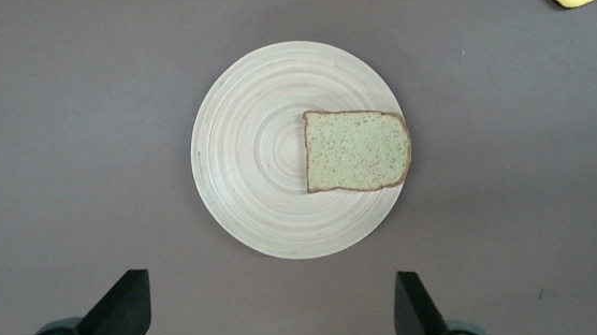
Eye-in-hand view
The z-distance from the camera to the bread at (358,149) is twenty-two inches.
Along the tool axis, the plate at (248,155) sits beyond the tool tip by seventeen inches.
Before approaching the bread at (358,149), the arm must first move four inches right and zero inches up.
